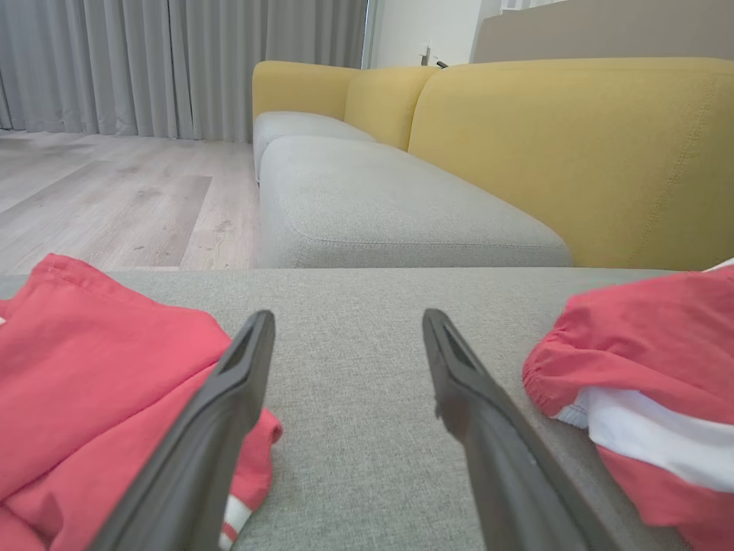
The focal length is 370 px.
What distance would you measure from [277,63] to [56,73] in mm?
1747

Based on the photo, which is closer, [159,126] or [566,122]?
[566,122]

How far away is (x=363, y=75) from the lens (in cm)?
227.4

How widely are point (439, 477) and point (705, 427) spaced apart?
11.3 centimetres

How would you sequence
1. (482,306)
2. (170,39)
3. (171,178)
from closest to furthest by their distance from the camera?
(482,306) → (171,178) → (170,39)

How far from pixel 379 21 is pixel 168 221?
234.6 centimetres

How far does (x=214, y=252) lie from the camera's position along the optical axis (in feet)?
4.02

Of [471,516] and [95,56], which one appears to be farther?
[95,56]

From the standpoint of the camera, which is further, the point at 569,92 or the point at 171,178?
the point at 171,178

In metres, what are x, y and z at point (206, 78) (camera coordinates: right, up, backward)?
(-1.308, 1.605, -3.005)

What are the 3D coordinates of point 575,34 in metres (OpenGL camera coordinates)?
(0.646, 0.746, -1.194)

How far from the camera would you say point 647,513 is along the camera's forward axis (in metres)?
0.15

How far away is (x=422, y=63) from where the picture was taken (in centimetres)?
215.9

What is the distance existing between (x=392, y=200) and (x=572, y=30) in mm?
994

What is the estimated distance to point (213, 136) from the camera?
319.5cm

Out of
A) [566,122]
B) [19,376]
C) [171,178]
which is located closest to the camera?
[19,376]

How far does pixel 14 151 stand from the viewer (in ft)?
7.03

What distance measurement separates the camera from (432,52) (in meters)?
2.06

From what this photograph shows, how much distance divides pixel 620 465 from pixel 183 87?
11.887ft

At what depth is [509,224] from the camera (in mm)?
716

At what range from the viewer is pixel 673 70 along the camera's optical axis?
65.9 centimetres

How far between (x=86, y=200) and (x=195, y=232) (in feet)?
1.97

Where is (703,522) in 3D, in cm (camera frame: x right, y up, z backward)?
(13.5, -9.9, -14.5)
